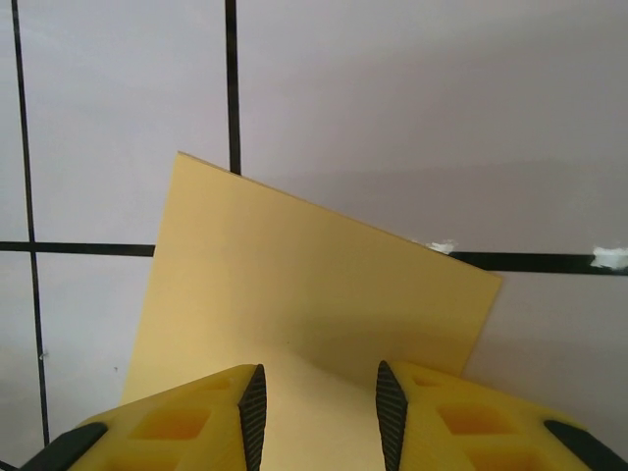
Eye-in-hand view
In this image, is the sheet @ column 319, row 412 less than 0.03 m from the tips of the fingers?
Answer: Yes
